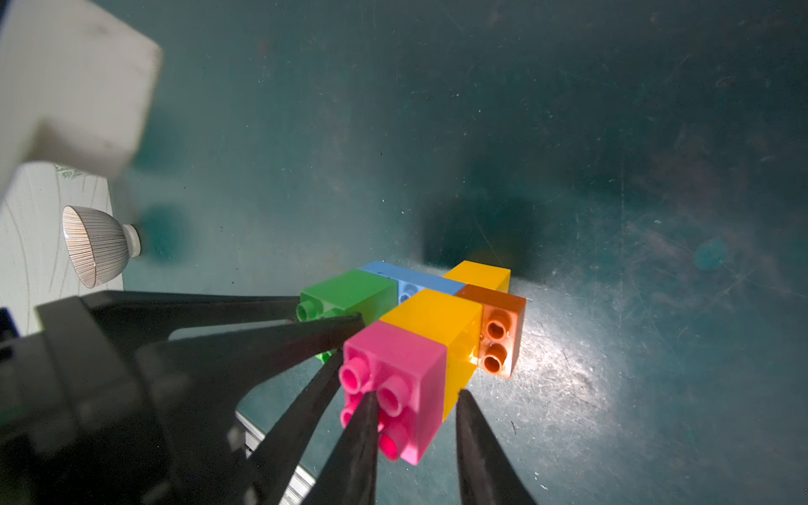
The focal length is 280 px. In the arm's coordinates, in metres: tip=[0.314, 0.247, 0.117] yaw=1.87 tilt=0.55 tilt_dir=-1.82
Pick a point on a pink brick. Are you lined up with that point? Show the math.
Pink brick: pixel (394, 365)
Where the gripper would land: (409, 410)
Gap right in the image ≈ -0.001 m
Gap up in the image ≈ 0.020 m
Image right, in the arm's axes = (cos(yaw), sin(yaw)) = (cos(1.87), sin(1.87)) = (-0.295, 0.956)
Image up, in the arm's axes = (-sin(yaw), cos(yaw)) = (-0.956, -0.295)
Move = gap right × image right + gap up × image up = -0.001 × (-0.295, 0.956) + 0.020 × (-0.956, -0.295) = (-0.019, -0.007) m
Goal = tip + move = (0.314, 0.247) + (-0.019, -0.007) = (0.295, 0.240) m
Distance to move = √((-0.019)² + (-0.007)²) = 0.02025 m
Lined up (within 0.02 m)? 0.02025 ≥ 0.02, so no
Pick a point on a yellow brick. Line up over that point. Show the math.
Yellow brick: pixel (475, 274)
Where the gripper would land: (409, 410)
Gap right in the image ≈ -0.001 m
Gap up in the image ≈ 0.025 m
Image right, in the arm's axes = (cos(yaw), sin(yaw)) = (cos(1.87), sin(1.87)) = (-0.295, 0.956)
Image up, in the arm's axes = (-sin(yaw), cos(yaw)) = (-0.956, -0.295)
Move = gap right × image right + gap up × image up = -0.001 × (-0.295, 0.956) + 0.025 × (-0.956, -0.295) = (-0.024, -0.008) m
Goal = tip + move = (0.314, 0.247) + (-0.024, -0.008) = (0.290, 0.239) m
Distance to move = √((-0.024)² + (-0.008)²) = 0.025 m
Already lined up (within 0.02 m)? 0.025 ≥ 0.02, so no
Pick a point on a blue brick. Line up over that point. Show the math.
Blue brick: pixel (413, 281)
Where the gripper would land: (409, 410)
Gap right in the image ≈ -0.026 m
Gap up in the image ≈ 0.024 m
Image right, in the arm's axes = (cos(yaw), sin(yaw)) = (cos(1.87), sin(1.87)) = (-0.295, 0.956)
Image up, in the arm's axes = (-sin(yaw), cos(yaw)) = (-0.956, -0.295)
Move = gap right × image right + gap up × image up = -0.026 × (-0.295, 0.956) + 0.024 × (-0.956, -0.295) = (-0.015, -0.032) m
Goal = tip + move = (0.314, 0.247) + (-0.015, -0.032) = (0.299, 0.215) m
Distance to move = √((-0.015)² + (-0.032)²) = 0.035 m
Already lined up (within 0.02 m)? 0.035 ≥ 0.02, so no
